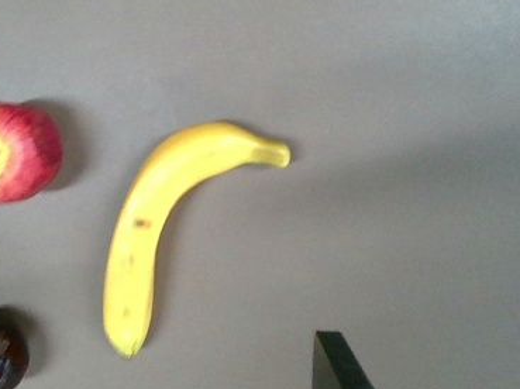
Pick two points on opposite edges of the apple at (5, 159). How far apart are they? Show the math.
Actual span ~ 6.6 cm
Edges: (5, 102), (5, 202)
Span in the image = 202 - 102 = 100 px
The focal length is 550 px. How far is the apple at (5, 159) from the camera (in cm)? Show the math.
Distance from the camera = focal length * actual span / span in the image = 550 * 6.6 / 100 = 36.3 cm
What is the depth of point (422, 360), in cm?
39.8
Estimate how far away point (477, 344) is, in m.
0.39
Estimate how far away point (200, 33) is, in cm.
39.3
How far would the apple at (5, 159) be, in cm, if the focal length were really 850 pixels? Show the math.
Distance from the camera = focal length * actual span / span in the image = 850 * 6.6 / 100 = 56.1 cm
